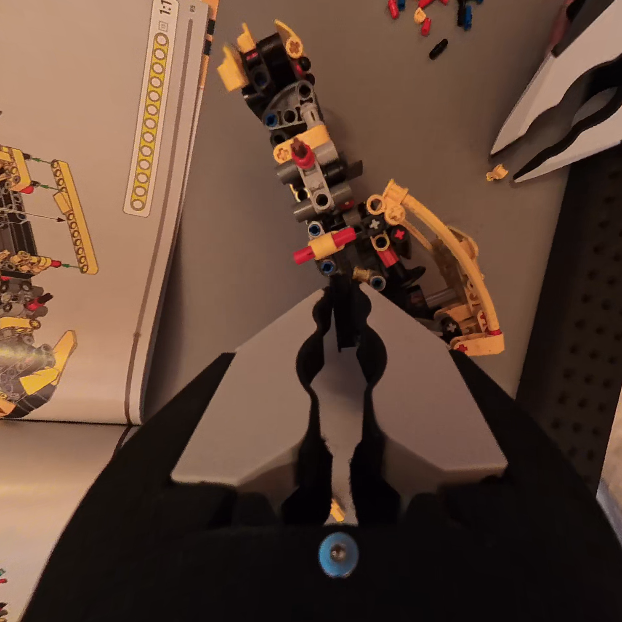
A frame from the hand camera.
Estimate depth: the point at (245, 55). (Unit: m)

0.133

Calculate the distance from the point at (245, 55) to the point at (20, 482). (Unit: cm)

21.6

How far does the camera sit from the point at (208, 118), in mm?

220

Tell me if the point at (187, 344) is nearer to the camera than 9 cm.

no

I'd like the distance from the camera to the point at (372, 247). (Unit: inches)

5.5

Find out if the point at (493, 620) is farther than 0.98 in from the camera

yes

